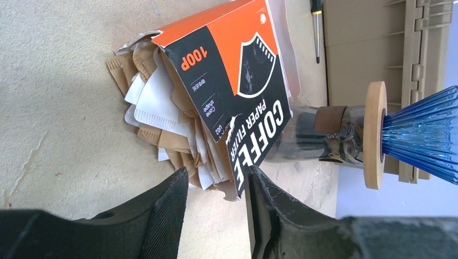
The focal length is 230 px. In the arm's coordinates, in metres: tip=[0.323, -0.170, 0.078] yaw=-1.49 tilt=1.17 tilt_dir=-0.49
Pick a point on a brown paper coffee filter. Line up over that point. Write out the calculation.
Brown paper coffee filter: pixel (148, 133)
Spot straight below the gripper: (156, 162)
Error right in the picture ≈ -0.019 m
Error up in the picture ≈ 0.024 m
Picture right, in the arm's axes = (cos(yaw), sin(yaw)) = (cos(-1.49), sin(-1.49)) = (0.081, -0.997)
Picture up, in the arm's axes = (-sin(yaw), cos(yaw)) = (0.997, 0.081)
Move = error right × picture right + error up × picture up = -0.019 × (0.081, -0.997) + 0.024 × (0.997, 0.081) = (0.022, 0.021) m
New position = tip + move = (0.323, -0.170) + (0.022, 0.021) = (0.345, -0.149) m
Distance to move = √(0.022² + 0.021²) = 0.030 m
Already lined up (within 0.02 m)? 0.030 ≥ 0.02, so no
